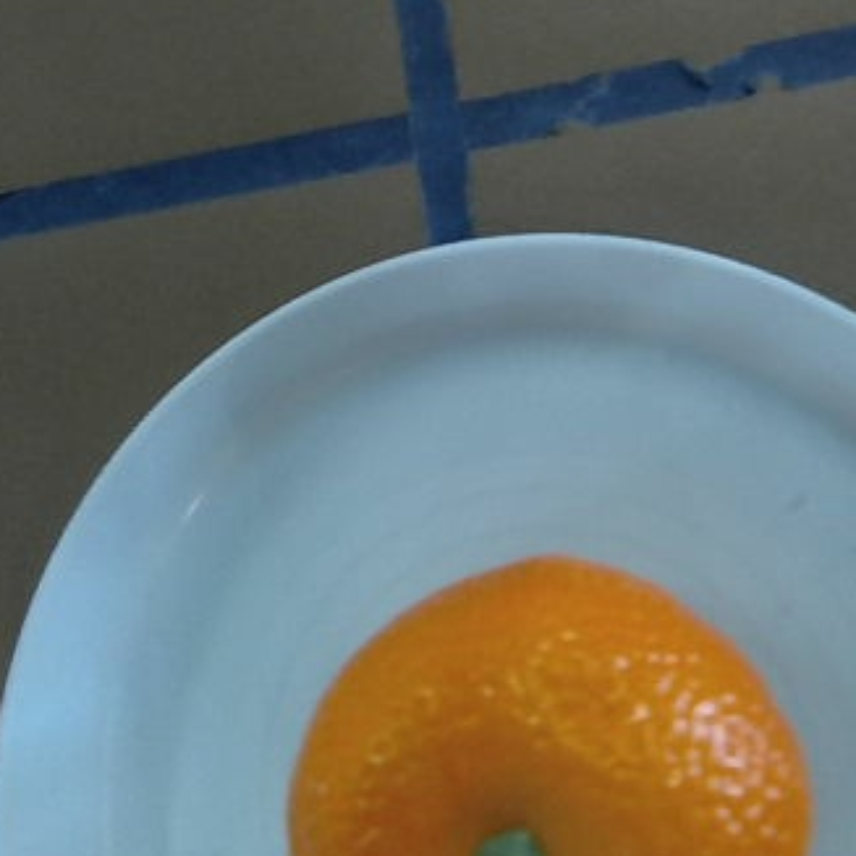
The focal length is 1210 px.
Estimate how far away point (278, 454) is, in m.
0.22
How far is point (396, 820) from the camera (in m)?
0.16
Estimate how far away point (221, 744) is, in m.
0.22
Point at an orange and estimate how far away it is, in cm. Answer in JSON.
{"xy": [551, 744], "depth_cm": 16.1}
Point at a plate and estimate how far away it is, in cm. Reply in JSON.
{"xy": [666, 414], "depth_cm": 21.2}
